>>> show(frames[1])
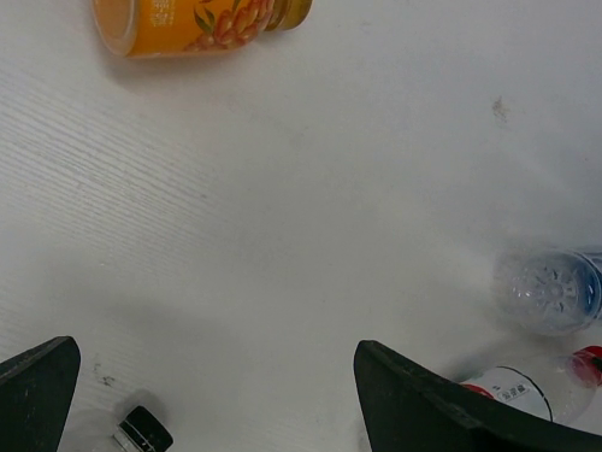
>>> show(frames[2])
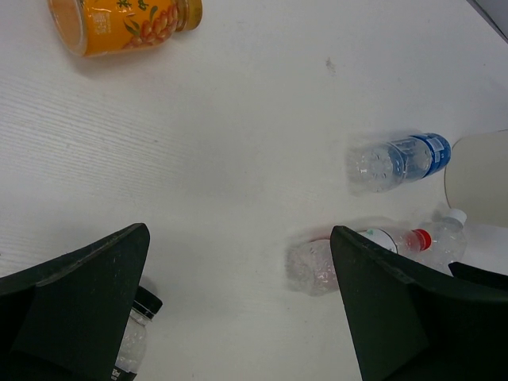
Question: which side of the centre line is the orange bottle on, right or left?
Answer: Left.

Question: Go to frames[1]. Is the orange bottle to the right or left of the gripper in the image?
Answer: Left.

